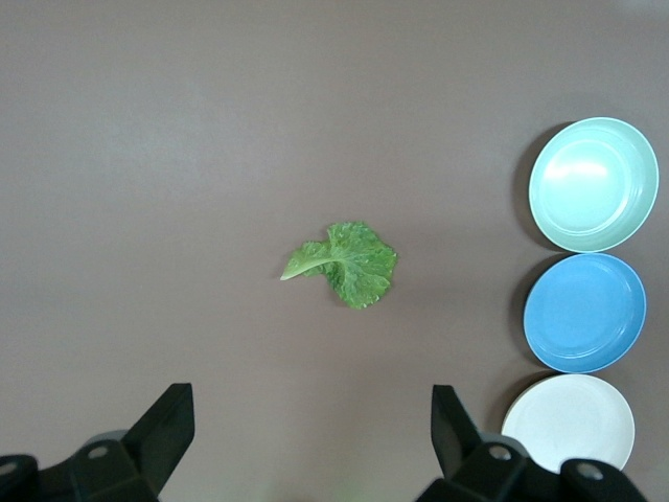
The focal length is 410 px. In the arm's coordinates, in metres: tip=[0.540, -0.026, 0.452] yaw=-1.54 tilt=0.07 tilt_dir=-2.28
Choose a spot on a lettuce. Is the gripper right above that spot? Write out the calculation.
Lettuce: pixel (353, 258)
Where the gripper would land: (315, 258)
Gap right in the image ≈ 0.057 m
Gap up in the image ≈ -0.003 m
Image right, in the arm's axes = (cos(yaw), sin(yaw)) = (cos(-1.54), sin(-1.54)) = (0.031, -1.000)
Image up, in the arm's axes = (-sin(yaw), cos(yaw)) = (1.000, 0.031)
Move = gap right × image right + gap up × image up = 0.057 × (0.031, -1.000) + (-0.003) × (1.000, 0.031) = (-0.001, -0.057) m
New position = tip + move = (0.540, -0.026) + (-0.001, -0.057) = (0.539, -0.083) m
Distance to move = √((-0.001)² + (-0.057)²) = 0.057 m
Lined up (within 0.02 m)? 0.057 ≥ 0.02, so no
